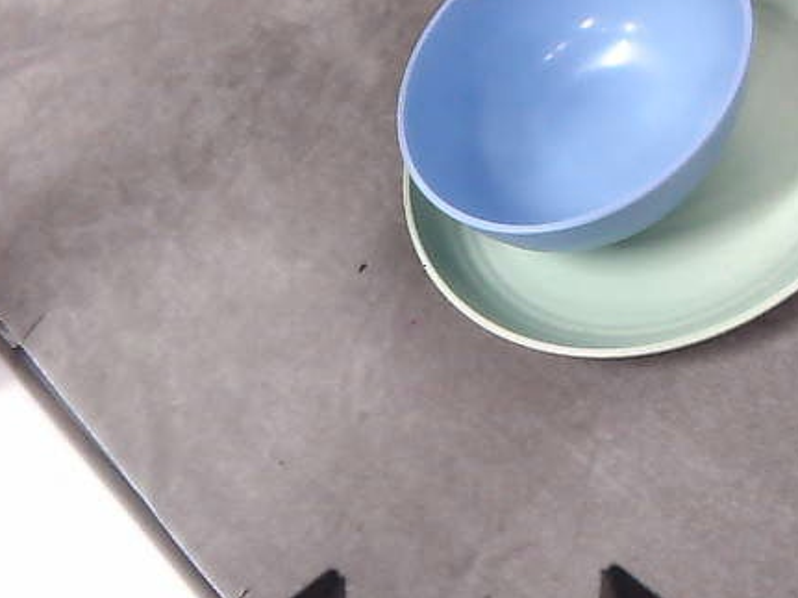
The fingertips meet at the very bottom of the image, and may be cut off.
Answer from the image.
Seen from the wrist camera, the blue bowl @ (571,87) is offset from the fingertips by 4 cm right.
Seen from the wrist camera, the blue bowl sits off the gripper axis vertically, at 7 cm up.
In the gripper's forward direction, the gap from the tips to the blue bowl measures 28 cm.
